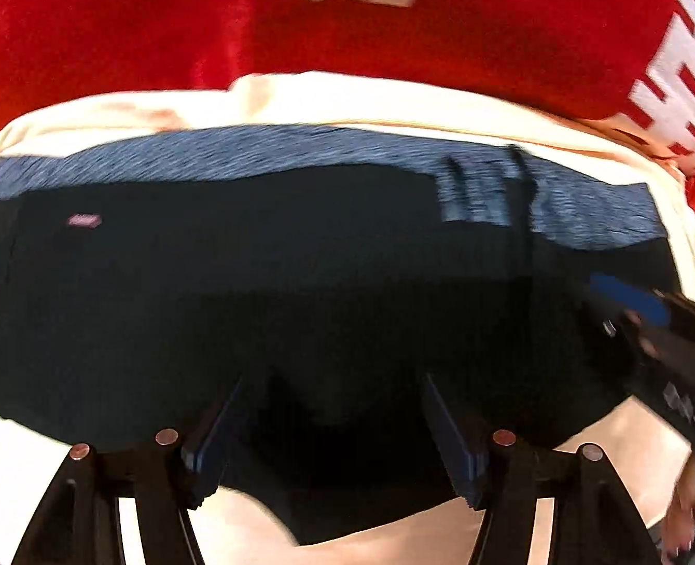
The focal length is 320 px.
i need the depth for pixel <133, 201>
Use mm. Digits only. 172
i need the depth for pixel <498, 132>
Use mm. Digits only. 204
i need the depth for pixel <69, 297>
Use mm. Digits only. 150
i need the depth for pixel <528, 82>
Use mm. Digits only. 170
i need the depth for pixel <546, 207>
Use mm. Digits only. 187
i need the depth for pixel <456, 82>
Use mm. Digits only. 185
